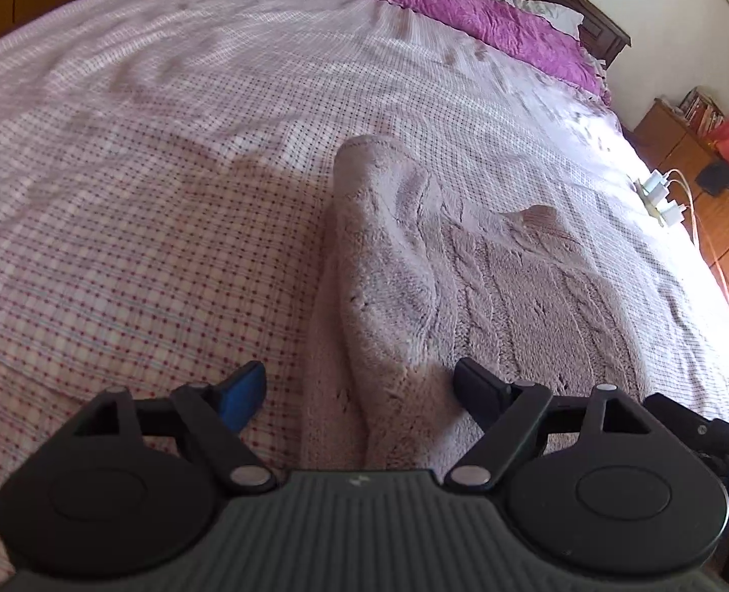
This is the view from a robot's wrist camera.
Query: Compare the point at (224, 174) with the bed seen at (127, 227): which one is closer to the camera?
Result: the bed seen at (127, 227)
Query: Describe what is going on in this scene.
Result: A partly folded knitted garment lies on a bed covered with a checked sheet, in front of a black two-fingered gripper. Farther back there is a bright purple pillow or cloth near a dark wooden headboard. On the right, white plugs and cables sit at the edge of the bed beside wooden furniture.
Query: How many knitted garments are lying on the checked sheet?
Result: One
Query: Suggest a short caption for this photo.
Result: Robot gripper facing a folded knit on a bed
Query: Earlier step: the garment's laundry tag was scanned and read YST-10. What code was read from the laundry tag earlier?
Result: The laundry tag read YST-10.
